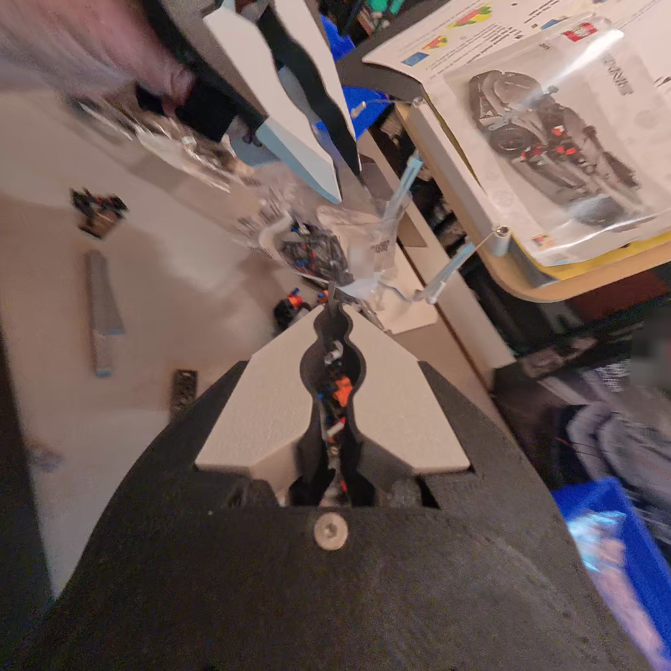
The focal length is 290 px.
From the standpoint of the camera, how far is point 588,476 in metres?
0.388

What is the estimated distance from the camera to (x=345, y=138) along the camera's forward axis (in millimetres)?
187

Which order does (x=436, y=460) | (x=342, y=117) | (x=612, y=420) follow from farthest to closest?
(x=612, y=420) → (x=342, y=117) → (x=436, y=460)

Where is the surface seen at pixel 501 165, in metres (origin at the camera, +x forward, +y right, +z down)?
(0.290, 0.170, -0.173)

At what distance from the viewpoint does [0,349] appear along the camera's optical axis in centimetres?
16.7

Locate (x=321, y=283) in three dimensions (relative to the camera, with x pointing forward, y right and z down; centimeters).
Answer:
(35.2, -1.6, -6.5)

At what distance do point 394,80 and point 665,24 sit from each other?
0.996 feet

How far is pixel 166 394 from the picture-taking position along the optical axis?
21.2 centimetres

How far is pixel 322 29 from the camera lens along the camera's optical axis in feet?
0.539

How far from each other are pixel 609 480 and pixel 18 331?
1.851 feet

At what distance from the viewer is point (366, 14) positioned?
6.085ft

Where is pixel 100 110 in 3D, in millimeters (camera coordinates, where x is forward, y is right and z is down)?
(277, -230, -221)

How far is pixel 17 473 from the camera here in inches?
5.79

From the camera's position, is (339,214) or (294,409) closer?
(294,409)

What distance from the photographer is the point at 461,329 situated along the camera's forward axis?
51.8 cm

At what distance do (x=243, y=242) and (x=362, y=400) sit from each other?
285 millimetres

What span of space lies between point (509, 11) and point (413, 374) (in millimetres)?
563

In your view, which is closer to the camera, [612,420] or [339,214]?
[339,214]

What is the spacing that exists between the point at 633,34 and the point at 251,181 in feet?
1.558

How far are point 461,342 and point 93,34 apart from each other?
51.7 centimetres

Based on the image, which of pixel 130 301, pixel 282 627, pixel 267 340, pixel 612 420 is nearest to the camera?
pixel 282 627

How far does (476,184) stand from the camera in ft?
0.938
